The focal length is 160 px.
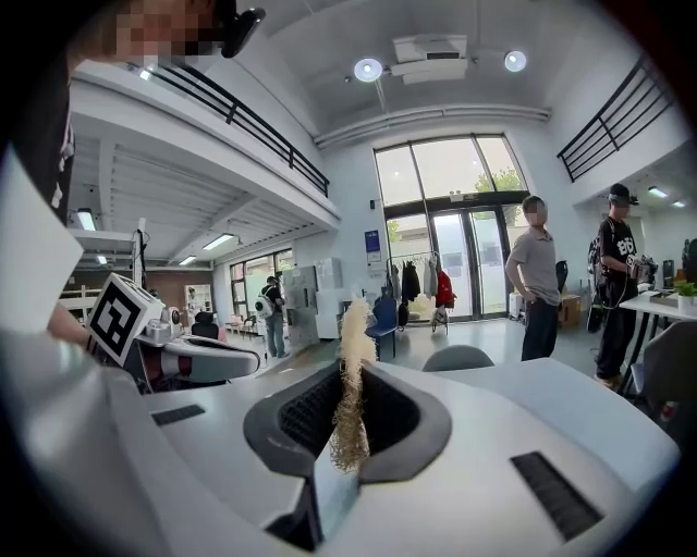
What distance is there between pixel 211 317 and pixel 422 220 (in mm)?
4087

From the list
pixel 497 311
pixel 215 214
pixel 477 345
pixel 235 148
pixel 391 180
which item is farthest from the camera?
pixel 391 180

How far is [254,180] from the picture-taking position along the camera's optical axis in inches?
63.44

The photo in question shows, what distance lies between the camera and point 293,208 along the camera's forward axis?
8.083 ft

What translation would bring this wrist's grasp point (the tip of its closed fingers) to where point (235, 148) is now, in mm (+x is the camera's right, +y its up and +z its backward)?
(-1287, 1515, -1196)

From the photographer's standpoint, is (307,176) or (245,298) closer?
(307,176)

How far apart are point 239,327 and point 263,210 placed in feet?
12.140

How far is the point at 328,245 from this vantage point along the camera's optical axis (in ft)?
12.271

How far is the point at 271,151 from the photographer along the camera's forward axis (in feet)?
7.145

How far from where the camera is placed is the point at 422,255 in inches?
127.73

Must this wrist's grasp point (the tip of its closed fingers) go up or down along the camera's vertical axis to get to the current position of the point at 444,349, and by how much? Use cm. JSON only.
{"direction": "down", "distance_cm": 23.0}

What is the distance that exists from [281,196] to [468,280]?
3.782 meters

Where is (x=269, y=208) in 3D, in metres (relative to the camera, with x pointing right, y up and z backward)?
(-1.511, 1.307, -2.678)

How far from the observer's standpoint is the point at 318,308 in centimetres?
337.6

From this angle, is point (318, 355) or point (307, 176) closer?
point (318, 355)

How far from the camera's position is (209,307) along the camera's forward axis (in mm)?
4494

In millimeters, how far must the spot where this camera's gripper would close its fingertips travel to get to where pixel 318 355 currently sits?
2928

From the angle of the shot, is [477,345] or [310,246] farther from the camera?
[310,246]

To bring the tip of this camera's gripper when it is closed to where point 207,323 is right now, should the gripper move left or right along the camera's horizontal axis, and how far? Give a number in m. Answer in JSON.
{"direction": "left", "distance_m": 1.694}

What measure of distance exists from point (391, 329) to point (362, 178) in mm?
3376

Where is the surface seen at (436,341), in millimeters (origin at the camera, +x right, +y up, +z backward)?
(1407, -1032, -2485)

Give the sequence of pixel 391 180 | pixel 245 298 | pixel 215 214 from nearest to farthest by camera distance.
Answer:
pixel 215 214
pixel 391 180
pixel 245 298

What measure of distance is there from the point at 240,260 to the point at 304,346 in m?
3.590

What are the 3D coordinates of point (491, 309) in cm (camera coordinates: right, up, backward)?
(296.7, -63.7, -284.8)

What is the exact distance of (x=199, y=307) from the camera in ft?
13.691

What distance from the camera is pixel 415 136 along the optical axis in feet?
10.445

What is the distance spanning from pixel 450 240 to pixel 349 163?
10.042 ft
